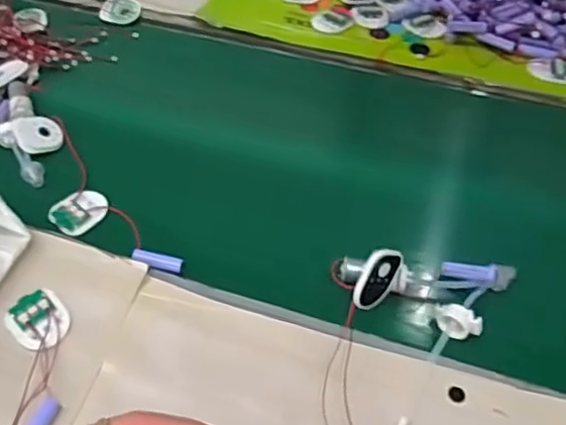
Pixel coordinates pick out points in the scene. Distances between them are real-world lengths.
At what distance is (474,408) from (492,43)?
0.555m

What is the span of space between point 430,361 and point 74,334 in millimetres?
311

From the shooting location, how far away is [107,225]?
0.665m

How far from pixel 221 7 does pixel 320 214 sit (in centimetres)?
37.2

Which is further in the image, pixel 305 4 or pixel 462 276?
pixel 305 4

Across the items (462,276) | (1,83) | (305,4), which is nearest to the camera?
(462,276)

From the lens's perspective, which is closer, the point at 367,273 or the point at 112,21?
the point at 367,273

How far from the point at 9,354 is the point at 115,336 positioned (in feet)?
0.342

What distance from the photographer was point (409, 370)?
0.562 meters

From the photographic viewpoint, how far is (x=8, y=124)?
730mm

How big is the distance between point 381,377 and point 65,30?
664 mm

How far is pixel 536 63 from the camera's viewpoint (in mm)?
889

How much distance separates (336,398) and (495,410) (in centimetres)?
13.2

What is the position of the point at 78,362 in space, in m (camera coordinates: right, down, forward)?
(-0.176, 0.129, 0.549)

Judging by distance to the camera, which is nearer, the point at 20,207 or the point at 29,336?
the point at 29,336

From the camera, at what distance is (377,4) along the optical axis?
3.200 ft

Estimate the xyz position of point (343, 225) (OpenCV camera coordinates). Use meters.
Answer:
(0.100, 0.021, 1.100)

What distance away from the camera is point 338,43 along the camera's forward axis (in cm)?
90.5

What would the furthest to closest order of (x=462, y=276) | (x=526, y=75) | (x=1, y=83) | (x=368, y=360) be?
(x=526, y=75) > (x=1, y=83) > (x=462, y=276) > (x=368, y=360)

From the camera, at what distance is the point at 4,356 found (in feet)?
1.895

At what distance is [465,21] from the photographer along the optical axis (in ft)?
3.051

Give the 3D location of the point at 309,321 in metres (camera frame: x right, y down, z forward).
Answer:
(0.022, 0.097, 0.594)

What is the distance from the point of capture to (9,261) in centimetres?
58.7
